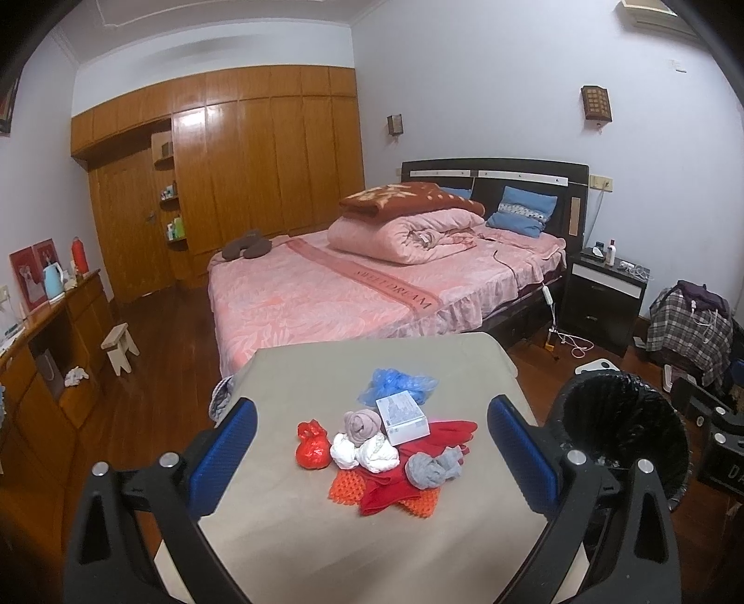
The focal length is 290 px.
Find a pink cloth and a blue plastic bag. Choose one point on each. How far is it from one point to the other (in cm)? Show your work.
Pink cloth: pixel (277, 298), depth ≈ 108.0 cm
Blue plastic bag: pixel (388, 382), depth ≈ 48.7 cm
Difference across the image ≈ 44.1 cm
Depth difference = 108.0 − 48.7 = 59.3 cm
Straight-line distance = √(difference across the image² + depth difference²) = √(44.1² + 59.3²) = 73.9 cm
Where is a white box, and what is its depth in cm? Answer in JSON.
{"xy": [404, 420], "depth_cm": 36.3}
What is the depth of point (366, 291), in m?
1.079
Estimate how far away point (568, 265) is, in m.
1.358
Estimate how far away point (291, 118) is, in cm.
263.5
